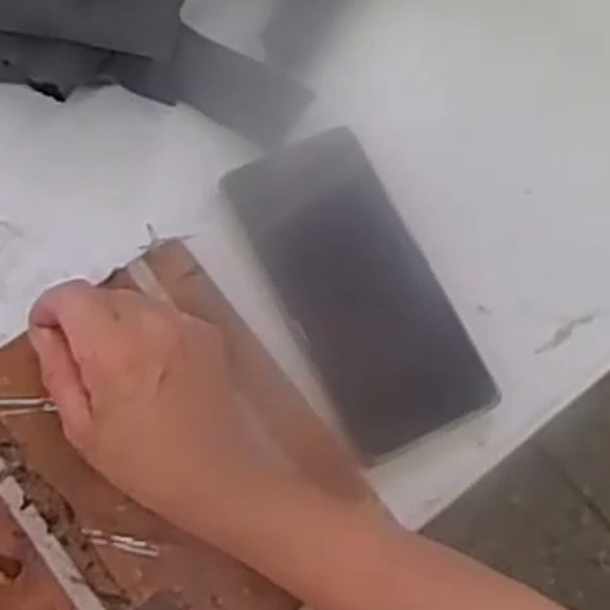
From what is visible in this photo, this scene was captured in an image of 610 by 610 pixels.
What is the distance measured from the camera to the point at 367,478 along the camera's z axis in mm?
498

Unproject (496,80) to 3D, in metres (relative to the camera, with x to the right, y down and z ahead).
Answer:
(0.103, -0.122, 0.589)

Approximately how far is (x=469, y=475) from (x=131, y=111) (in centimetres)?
25.3

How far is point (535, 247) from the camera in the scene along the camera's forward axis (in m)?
0.561

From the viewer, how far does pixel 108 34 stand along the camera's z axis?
517 millimetres

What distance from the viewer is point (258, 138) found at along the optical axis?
0.559 meters

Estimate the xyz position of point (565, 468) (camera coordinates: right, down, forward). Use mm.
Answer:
(327, 208, 1359)

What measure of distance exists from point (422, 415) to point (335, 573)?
0.111m

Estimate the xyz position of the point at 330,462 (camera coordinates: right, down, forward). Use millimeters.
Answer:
(12, 75, 500)

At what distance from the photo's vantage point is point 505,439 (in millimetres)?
518

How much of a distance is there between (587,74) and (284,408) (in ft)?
0.837

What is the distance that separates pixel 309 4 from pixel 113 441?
274mm

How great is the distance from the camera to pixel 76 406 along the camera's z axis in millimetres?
443

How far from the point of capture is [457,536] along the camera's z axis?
1297 millimetres

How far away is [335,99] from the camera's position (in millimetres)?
571

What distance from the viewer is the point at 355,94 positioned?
1.882ft

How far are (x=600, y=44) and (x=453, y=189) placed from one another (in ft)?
0.400

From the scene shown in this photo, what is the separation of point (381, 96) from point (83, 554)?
28.7 cm
